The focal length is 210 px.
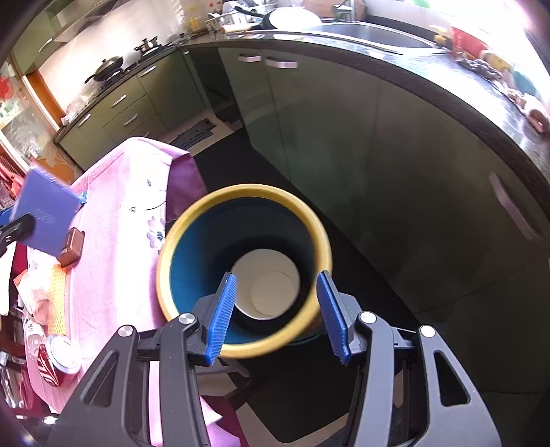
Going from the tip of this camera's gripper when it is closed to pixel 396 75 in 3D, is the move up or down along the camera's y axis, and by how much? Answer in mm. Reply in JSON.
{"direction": "up", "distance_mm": 278}

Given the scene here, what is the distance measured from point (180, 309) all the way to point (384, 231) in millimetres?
558

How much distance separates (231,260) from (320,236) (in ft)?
0.711

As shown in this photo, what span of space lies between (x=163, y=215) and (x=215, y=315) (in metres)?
0.346

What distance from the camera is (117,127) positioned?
1.285 meters

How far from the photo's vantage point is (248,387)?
2.047ft

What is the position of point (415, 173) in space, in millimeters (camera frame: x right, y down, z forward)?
(277, -105, 333)

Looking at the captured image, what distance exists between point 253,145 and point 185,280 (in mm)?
1087

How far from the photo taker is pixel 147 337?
68mm

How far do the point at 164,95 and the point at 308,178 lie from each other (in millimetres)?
1484

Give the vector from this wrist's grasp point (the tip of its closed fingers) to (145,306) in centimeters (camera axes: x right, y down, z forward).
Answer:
(-17.6, 7.3, 11.0)

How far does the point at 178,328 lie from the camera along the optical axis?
0.069 m

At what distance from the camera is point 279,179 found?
112.0 centimetres

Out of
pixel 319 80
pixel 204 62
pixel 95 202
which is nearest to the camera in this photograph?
pixel 95 202

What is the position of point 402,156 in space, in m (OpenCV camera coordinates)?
(0.254, -0.138, 0.342)

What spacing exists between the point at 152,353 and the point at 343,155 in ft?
1.888

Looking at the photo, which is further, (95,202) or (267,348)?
(95,202)

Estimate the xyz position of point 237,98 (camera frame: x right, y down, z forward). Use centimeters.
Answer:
(-17.6, -64.8, 91.5)

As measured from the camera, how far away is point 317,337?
750 mm

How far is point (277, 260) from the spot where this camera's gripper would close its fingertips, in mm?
267

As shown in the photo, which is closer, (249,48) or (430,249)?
(430,249)

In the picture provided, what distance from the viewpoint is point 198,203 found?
1.016 feet

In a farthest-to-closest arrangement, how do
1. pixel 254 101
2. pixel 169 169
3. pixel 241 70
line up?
pixel 254 101 → pixel 241 70 → pixel 169 169

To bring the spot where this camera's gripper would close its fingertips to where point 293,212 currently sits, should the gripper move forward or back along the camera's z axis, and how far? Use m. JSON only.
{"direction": "forward", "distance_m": 0.159}

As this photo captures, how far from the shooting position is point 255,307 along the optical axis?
378 mm

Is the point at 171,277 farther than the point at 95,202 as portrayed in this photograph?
No

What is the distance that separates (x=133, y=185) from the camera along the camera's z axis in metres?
0.308
